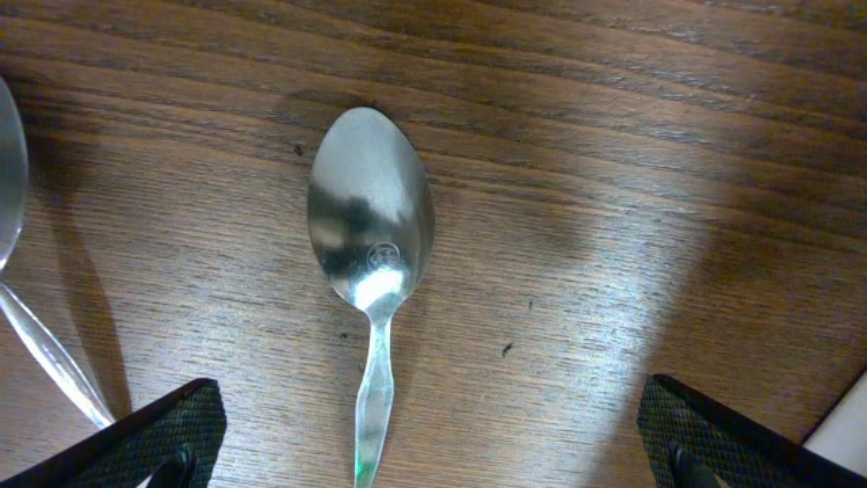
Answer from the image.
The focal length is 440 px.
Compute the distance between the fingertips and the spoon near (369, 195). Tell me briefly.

About 4.6 centimeters.

